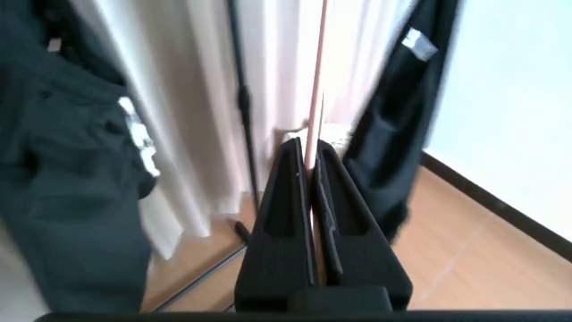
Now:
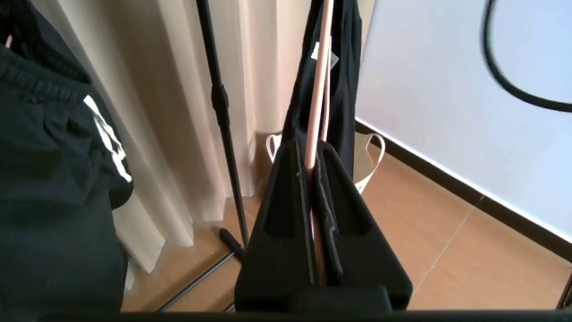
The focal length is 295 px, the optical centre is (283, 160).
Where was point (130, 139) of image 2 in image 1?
[156, 134]
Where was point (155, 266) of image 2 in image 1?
[173, 254]
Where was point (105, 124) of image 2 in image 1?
[137, 123]
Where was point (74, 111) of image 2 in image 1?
[111, 111]
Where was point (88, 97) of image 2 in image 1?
[122, 98]
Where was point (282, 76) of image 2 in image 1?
[303, 74]
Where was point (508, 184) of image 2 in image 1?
[530, 192]
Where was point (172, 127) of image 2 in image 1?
[195, 122]
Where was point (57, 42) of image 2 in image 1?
[98, 46]
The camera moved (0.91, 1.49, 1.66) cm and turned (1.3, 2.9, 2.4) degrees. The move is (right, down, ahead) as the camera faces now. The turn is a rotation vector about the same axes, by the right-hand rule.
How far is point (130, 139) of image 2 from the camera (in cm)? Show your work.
Same point in image 1: (156, 134)
Lens distortion: small
Corrected for the turn = (156, 134) rotated by (-1.3, -2.9, -2.4) degrees = (137, 146)
Shift in x = 137 − 130 = 7 px, too small to triangulate
Depth by eye ≈ 73.9 cm
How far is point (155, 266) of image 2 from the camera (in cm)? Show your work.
Same point in image 1: (173, 254)
Lens distortion: small
Corrected for the turn = (173, 254) rotated by (-1.3, -2.9, -2.4) degrees = (159, 268)
Shift in x = 159 − 155 = 4 px, too small to triangulate
Depth by eye ≈ 113.8 cm
